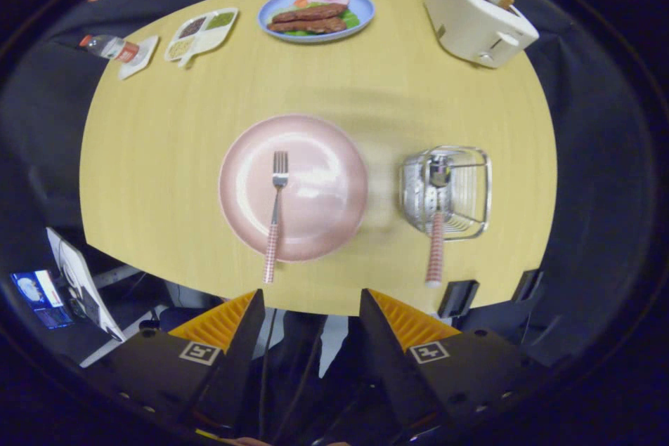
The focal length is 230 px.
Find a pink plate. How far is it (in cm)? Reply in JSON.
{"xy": [327, 187], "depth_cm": 28.8}
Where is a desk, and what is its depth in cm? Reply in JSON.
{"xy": [159, 151], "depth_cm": 31.2}
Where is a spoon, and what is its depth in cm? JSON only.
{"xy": [436, 236], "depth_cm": 17.8}
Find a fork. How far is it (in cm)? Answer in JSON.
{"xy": [276, 218], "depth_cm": 28.7}
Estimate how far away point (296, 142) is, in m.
0.286
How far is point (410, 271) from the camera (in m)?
0.291
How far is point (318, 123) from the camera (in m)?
0.268
